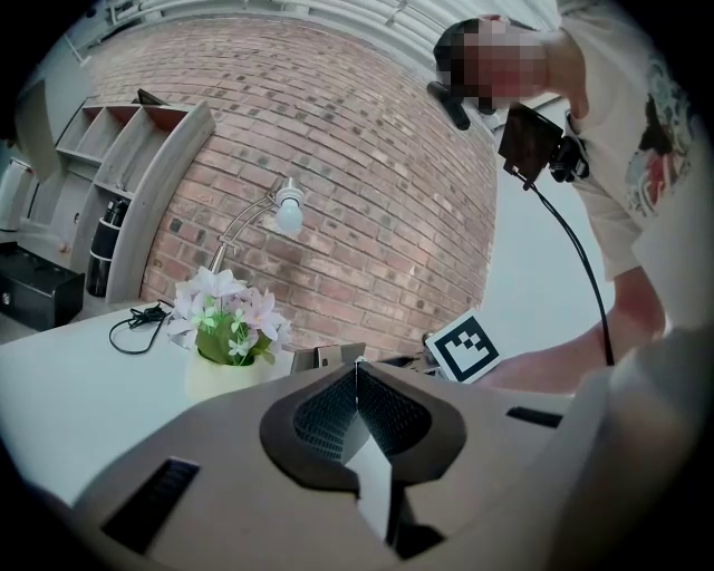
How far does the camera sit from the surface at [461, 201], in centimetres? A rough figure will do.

72 cm.

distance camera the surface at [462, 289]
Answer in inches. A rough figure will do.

29 in.

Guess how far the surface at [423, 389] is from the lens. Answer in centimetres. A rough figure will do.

7 cm.

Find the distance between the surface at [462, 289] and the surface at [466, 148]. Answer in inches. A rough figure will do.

34 in.

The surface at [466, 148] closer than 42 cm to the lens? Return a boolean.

False

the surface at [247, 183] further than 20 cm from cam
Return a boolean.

True

